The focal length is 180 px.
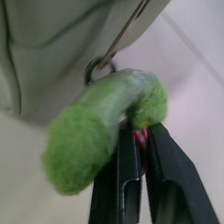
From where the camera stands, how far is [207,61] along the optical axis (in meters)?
0.22

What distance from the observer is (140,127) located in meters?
0.07

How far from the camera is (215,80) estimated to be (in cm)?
22.2

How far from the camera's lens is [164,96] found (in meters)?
0.08

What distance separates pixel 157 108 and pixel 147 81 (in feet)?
0.04

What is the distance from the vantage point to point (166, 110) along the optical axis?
0.263 feet

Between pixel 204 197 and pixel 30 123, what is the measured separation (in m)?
0.10

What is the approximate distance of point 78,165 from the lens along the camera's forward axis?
0.06 m

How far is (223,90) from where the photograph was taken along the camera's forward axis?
223 mm

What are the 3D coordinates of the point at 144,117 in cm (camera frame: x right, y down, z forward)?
(1.4, 0.2, 7.6)

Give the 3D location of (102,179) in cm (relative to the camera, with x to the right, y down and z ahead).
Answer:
(-0.3, 2.2, 5.9)

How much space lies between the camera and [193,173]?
0.204ft

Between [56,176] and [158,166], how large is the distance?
34 millimetres

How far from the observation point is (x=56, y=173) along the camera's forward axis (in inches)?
2.28

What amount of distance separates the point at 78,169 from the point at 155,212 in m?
0.03

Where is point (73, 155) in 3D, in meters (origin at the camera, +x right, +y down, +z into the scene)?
(-0.012, 0.013, 0.057)
